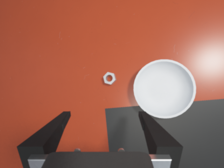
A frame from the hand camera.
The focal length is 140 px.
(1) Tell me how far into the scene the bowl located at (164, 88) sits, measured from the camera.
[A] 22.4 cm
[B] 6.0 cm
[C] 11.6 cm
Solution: A
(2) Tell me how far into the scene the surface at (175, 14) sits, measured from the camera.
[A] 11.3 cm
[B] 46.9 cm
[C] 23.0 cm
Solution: C
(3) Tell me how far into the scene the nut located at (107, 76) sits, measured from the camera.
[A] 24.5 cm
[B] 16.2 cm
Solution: A
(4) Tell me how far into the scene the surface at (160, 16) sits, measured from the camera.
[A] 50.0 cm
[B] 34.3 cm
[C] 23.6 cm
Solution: C
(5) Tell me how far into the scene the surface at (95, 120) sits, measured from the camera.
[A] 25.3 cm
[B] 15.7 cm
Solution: A
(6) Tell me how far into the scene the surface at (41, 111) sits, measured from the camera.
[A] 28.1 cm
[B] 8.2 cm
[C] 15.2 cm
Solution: A
